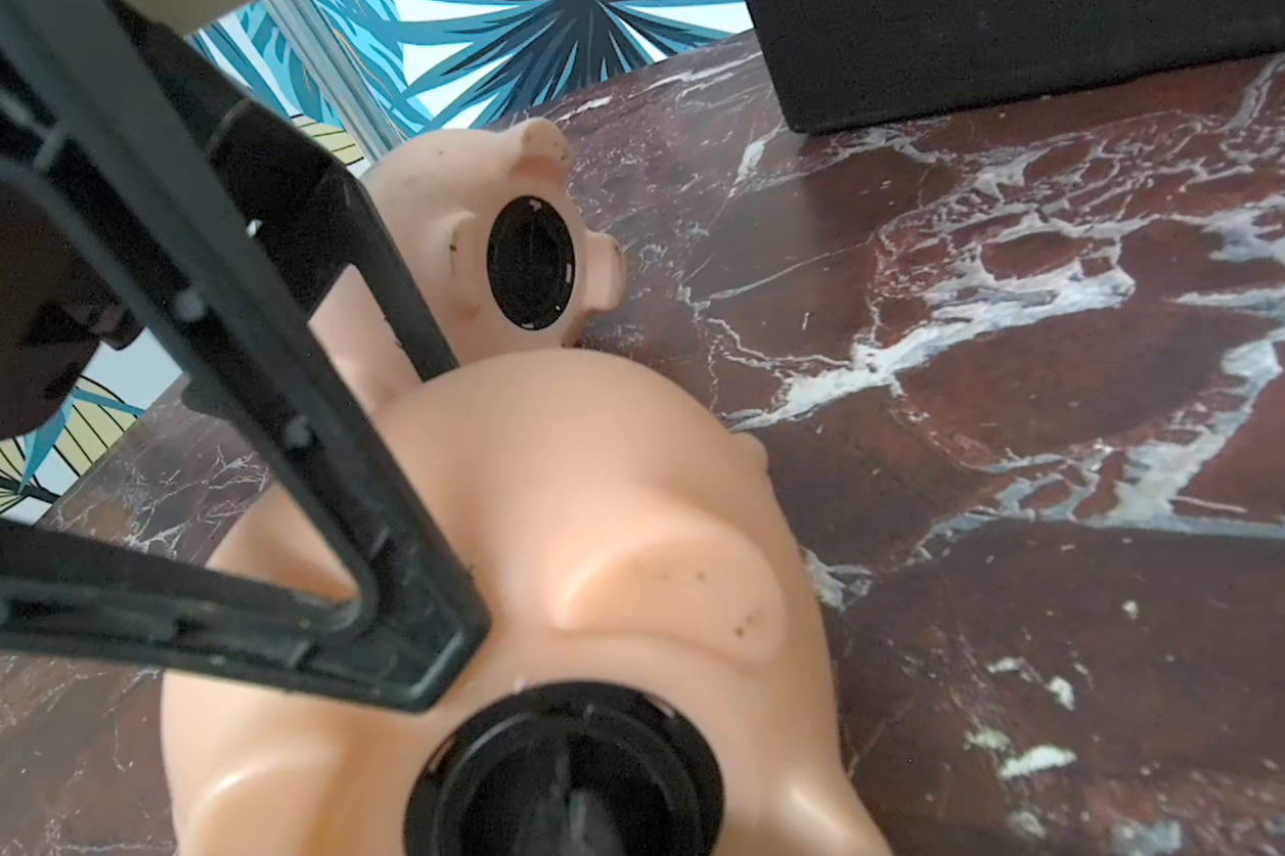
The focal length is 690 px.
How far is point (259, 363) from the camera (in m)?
0.070
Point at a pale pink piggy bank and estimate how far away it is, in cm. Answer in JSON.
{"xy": [611, 516], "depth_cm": 9.4}
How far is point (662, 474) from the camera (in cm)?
10.4
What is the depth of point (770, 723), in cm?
9.6
